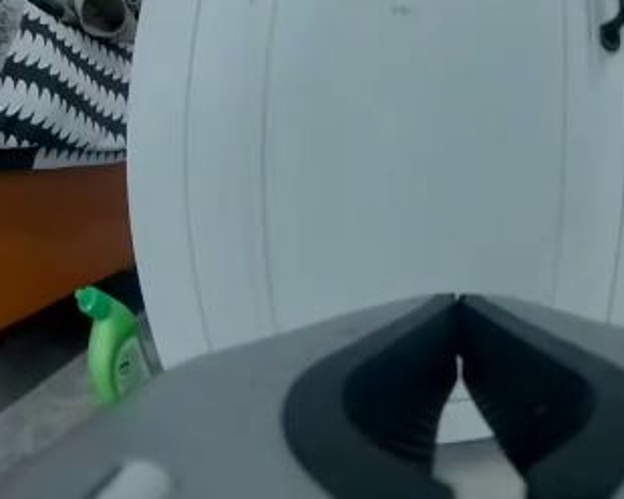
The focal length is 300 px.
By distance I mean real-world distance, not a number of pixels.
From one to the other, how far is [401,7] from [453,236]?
144 millimetres

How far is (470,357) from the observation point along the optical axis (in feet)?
0.33

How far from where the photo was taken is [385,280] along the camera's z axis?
192mm

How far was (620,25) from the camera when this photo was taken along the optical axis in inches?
3.19

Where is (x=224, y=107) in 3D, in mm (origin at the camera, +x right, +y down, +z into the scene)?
(-57, -79, 178)

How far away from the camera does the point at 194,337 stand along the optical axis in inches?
9.49

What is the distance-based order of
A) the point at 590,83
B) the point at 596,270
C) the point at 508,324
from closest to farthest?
the point at 508,324, the point at 590,83, the point at 596,270

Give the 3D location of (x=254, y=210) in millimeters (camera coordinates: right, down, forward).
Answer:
(-35, -22, 195)

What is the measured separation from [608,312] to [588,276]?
43 mm

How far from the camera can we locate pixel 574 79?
0.374 ft

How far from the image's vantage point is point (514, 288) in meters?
0.17

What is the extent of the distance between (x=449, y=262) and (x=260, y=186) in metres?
0.12

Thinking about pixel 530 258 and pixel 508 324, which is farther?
pixel 530 258

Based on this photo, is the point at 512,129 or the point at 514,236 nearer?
the point at 512,129

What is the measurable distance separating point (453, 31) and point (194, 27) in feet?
0.53

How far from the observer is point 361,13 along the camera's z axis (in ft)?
0.46

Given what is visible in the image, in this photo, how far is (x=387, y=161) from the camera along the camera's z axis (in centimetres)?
16.6

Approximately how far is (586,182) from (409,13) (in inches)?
6.25

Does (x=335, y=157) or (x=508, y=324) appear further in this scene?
(x=335, y=157)

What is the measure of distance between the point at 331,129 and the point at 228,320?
145mm

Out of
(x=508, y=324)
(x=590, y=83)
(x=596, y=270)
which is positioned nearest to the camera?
(x=508, y=324)

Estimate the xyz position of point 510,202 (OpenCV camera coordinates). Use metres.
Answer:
(0.115, -0.023, 0.154)

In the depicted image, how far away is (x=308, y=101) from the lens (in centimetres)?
16.6
